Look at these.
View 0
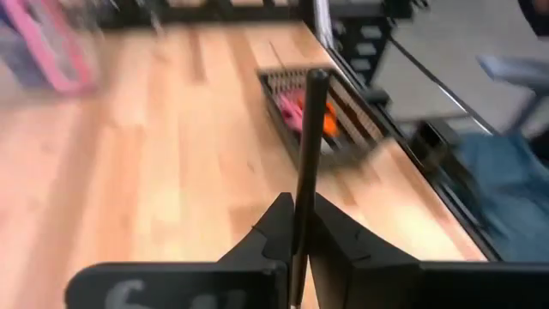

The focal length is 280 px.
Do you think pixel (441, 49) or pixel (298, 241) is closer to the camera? pixel (298, 241)
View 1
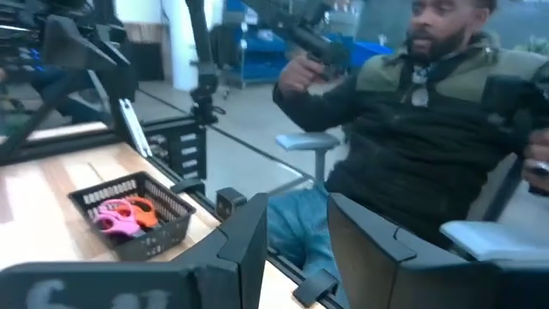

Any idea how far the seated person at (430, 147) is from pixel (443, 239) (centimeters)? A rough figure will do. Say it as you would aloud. twenty-five centimetres
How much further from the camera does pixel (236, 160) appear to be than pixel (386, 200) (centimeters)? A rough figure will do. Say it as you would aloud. one hundred sixty-two centimetres
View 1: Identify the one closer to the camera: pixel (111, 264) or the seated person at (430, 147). pixel (111, 264)
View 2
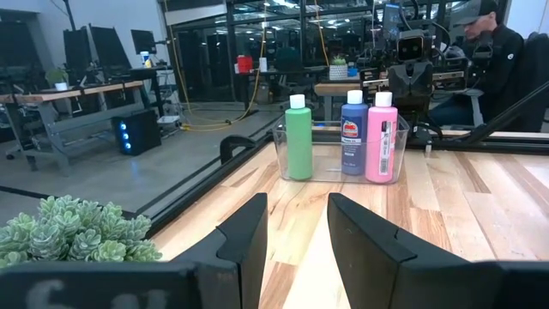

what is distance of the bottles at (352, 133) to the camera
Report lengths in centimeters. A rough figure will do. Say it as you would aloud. fifty-four centimetres
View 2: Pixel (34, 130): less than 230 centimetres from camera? no
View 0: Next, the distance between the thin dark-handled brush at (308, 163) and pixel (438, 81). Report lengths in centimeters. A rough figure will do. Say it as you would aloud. two hundred thirty-two centimetres
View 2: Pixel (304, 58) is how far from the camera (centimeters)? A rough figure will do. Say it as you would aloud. four hundred seventy-seven centimetres
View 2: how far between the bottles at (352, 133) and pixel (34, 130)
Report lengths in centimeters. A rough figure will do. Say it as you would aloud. three hundred eighty-five centimetres
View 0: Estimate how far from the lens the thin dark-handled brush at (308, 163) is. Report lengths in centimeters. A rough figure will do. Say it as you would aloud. eight centimetres
